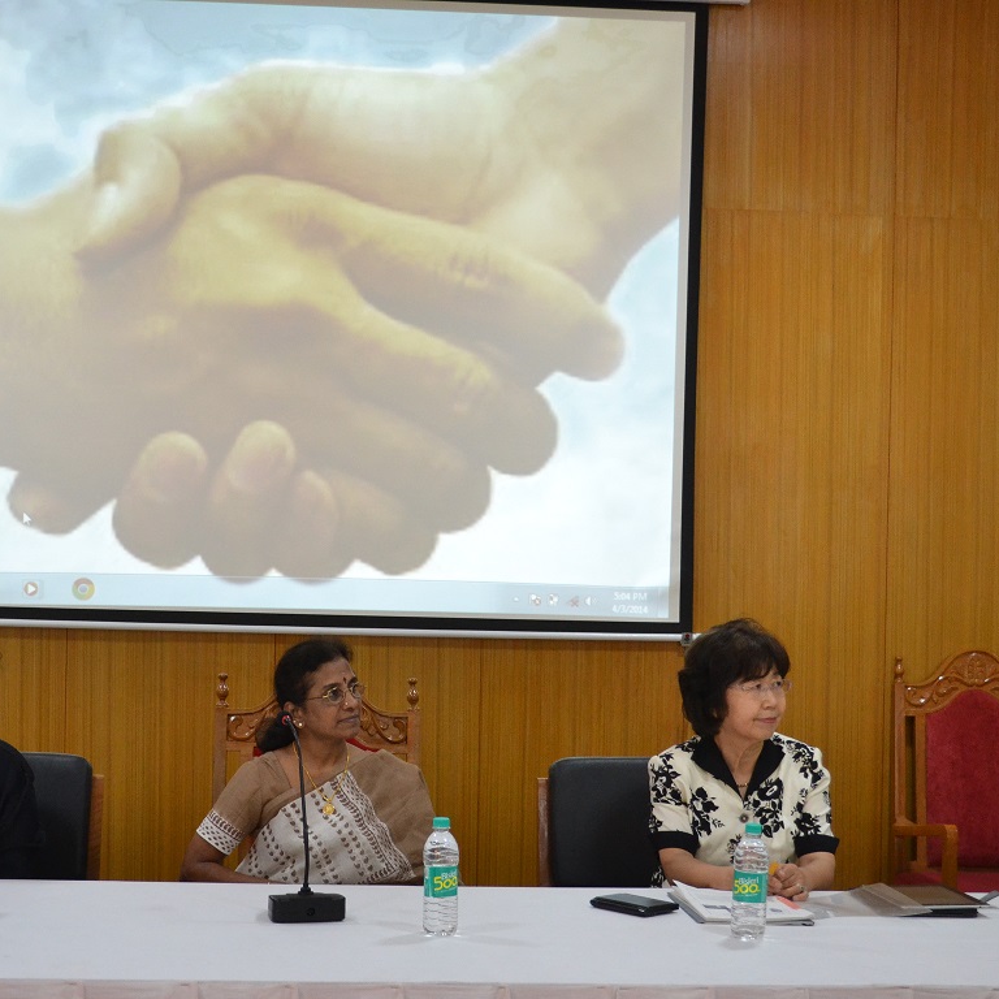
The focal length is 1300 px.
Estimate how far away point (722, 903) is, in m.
2.356
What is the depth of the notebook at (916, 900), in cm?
243.4
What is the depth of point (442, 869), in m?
2.227
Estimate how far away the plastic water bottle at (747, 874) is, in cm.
221.5
